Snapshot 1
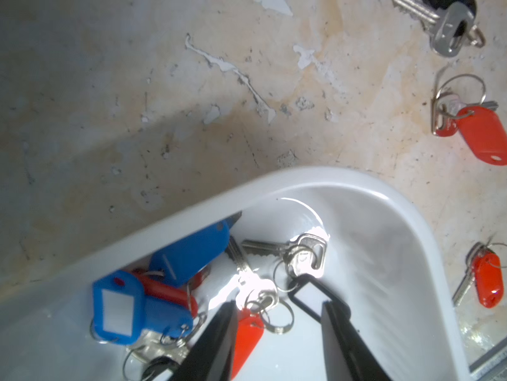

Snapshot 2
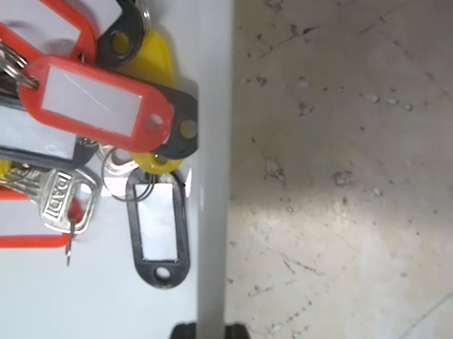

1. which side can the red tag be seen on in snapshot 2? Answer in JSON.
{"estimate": "left"}
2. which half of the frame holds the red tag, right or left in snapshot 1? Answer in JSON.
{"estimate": "right"}
